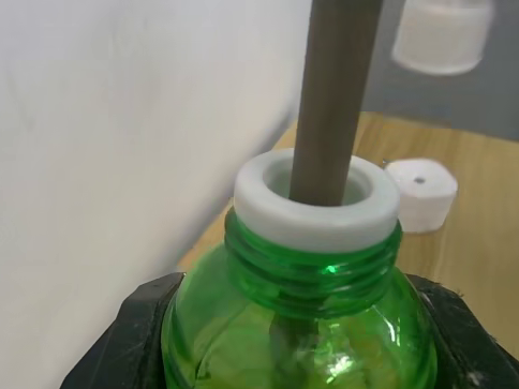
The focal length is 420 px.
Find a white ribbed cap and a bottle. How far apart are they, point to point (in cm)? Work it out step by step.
White ribbed cap: at (354, 226), depth ≈ 5.7 cm
Bottle: at (294, 292), depth ≈ 6.0 cm
Difference across the image ≈ 1.2 cm
Depth difference = 6.0 - 5.7 = 0.3 cm
Distance = sqrt(difference across the image^2 + depth difference^2) = sqrt(1.2^2 + 0.3^2) = 1.2 cm
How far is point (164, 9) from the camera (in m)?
0.26
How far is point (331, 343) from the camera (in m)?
0.06
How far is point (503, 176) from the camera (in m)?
0.42
